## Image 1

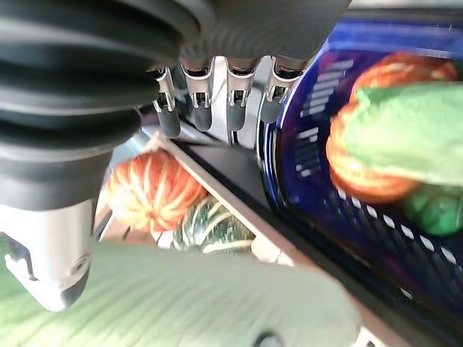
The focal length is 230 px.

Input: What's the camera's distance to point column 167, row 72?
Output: 4.1 inches
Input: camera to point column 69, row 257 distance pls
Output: 2.8 inches
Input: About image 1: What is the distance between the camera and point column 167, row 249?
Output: 4.5 inches
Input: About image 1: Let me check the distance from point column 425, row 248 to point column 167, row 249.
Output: 16.9 inches
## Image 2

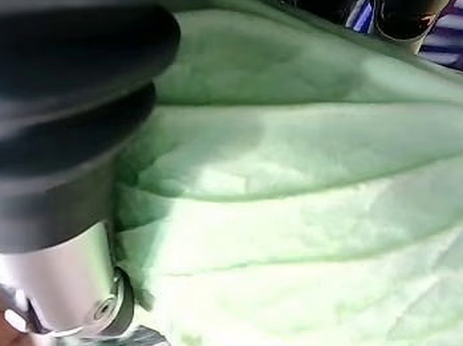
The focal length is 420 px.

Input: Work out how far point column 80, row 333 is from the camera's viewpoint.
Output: 3.6 inches
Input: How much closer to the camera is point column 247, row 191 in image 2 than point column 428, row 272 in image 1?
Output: 10.2 inches
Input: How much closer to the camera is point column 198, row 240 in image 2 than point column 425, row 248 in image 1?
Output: 10.6 inches
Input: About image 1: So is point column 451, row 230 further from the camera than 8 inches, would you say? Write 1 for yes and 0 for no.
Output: 1
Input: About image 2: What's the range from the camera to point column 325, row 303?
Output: 3.3 inches
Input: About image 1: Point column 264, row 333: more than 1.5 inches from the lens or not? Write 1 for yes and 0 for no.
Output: 1
